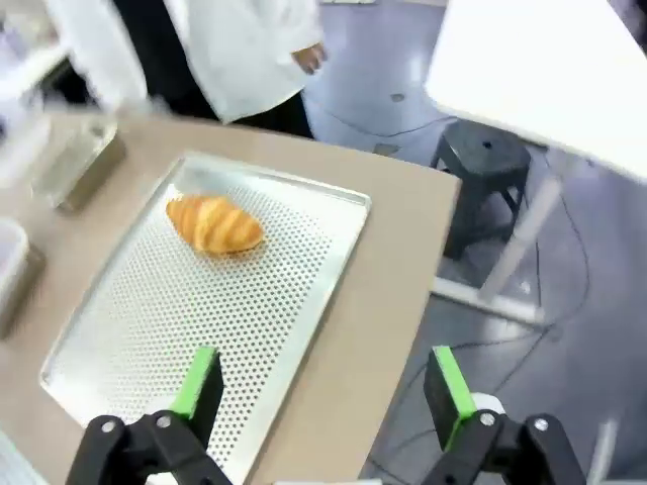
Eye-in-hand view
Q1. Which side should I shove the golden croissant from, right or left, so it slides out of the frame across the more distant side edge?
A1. Left.

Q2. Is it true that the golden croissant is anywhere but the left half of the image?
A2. No.

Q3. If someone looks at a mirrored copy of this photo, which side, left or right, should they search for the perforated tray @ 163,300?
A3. Right.

